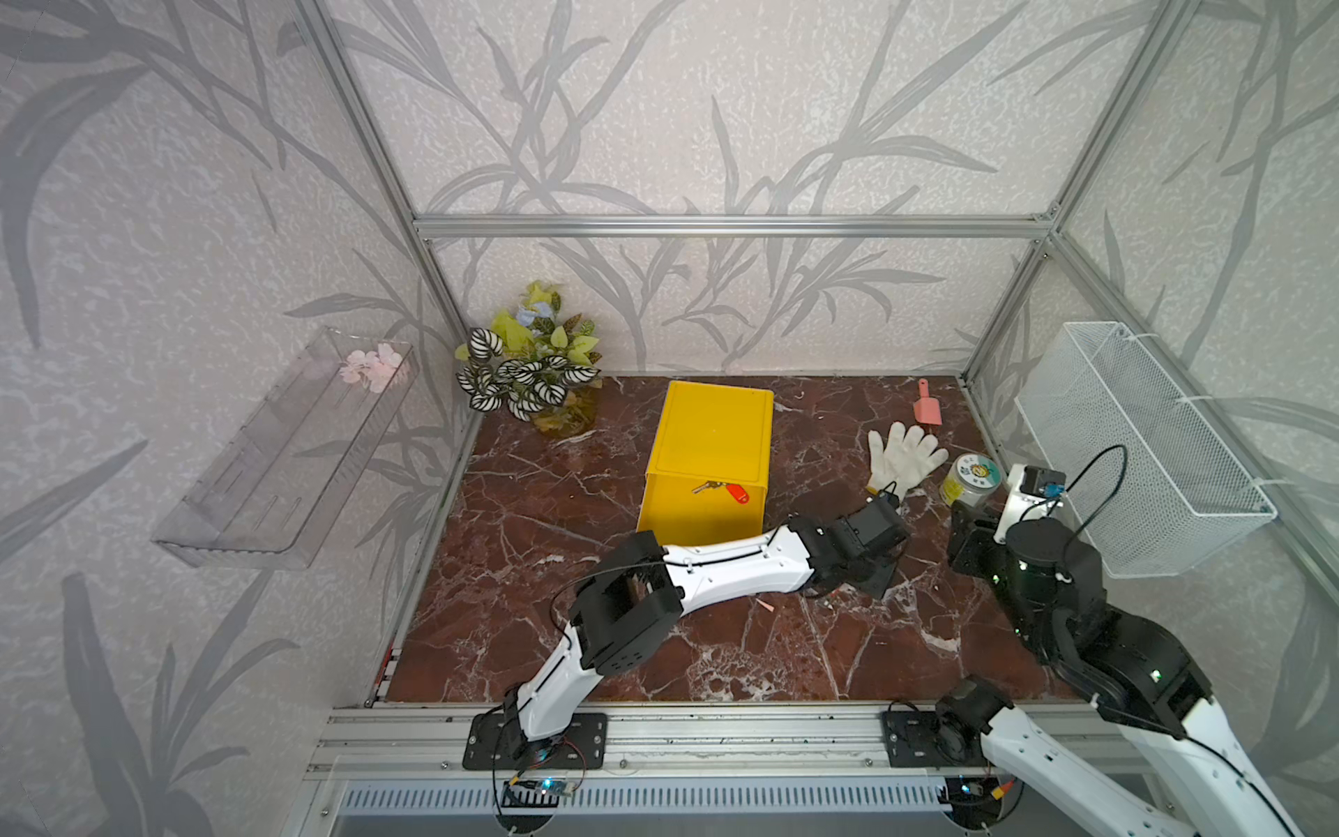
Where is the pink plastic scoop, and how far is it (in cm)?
(928, 412), 113.2 cm
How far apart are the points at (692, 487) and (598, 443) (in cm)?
34.0
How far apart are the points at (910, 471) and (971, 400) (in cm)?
32.0
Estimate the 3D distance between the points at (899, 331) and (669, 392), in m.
0.610
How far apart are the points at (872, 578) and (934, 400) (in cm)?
56.6
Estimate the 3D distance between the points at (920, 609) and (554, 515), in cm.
68.5
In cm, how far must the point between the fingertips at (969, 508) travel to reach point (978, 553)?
10.4
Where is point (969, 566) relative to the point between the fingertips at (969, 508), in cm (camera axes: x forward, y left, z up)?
-8.1, 4.2, -5.3
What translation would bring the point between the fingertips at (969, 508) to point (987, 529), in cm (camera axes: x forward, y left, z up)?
-10.1, 3.2, -0.6
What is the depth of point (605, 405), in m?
1.176
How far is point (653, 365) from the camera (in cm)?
125.3
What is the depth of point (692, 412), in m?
0.870
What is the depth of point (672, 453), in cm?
81.4
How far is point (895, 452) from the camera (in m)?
1.085
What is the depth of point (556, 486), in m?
1.037
